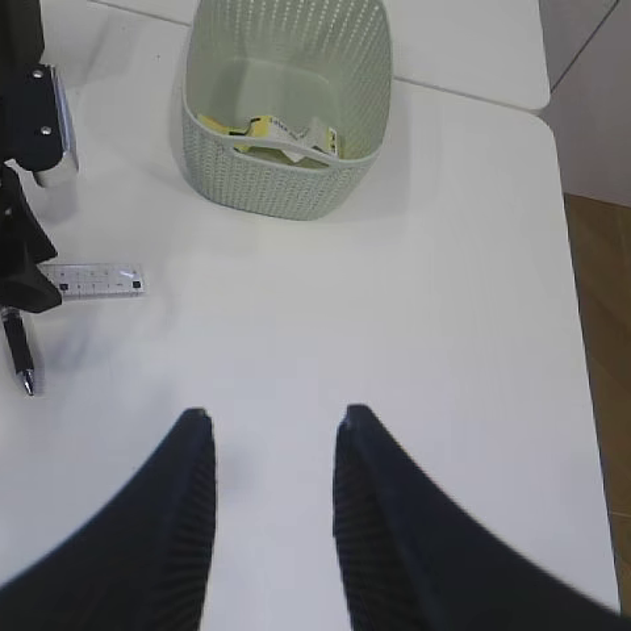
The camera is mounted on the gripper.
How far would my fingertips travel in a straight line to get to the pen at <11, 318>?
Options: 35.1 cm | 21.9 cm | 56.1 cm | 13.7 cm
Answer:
35.1 cm
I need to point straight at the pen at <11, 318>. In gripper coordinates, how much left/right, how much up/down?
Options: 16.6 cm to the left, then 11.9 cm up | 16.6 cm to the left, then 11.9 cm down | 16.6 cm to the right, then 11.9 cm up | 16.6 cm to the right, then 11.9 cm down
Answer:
16.6 cm to the left, then 11.9 cm down
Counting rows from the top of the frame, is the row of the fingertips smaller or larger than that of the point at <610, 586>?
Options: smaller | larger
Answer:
smaller
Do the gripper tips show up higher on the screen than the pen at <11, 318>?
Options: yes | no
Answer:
no
